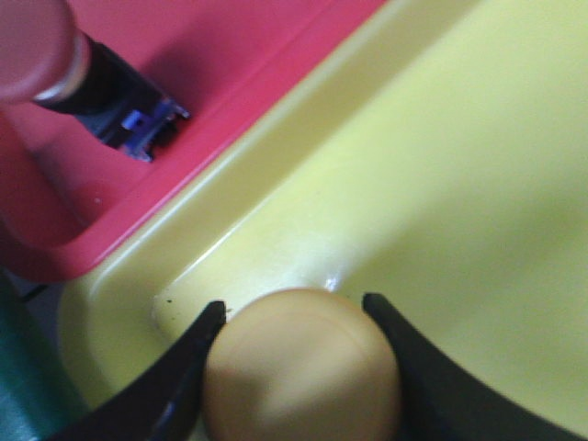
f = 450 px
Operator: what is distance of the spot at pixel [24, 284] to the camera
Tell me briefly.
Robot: The spot at pixel [24, 284] sits about 7.0 inches away.
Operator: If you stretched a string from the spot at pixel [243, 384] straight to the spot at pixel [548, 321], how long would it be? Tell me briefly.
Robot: Somewhere around 5.2 inches.
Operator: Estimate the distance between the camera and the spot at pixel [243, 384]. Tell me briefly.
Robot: The camera is 3.3 inches from the spot at pixel [243, 384].
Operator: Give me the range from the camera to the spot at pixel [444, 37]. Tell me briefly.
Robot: Roughly 7.4 inches from the viewpoint.
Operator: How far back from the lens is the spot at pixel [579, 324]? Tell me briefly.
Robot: Its depth is about 6.4 inches.
